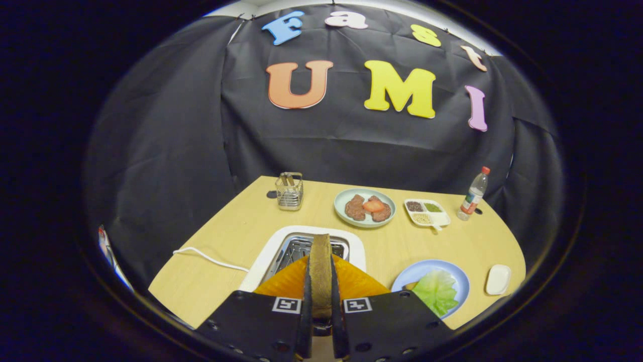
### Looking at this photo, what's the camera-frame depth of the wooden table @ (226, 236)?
About 34.6 centimeters

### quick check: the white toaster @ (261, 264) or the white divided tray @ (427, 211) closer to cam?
The white toaster

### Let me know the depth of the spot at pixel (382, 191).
About 65.0 centimeters

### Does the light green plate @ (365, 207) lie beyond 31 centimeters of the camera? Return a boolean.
True

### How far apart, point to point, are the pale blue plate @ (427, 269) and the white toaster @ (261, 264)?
About 33.8 centimeters

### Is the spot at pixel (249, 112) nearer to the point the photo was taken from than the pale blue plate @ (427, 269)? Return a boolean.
False

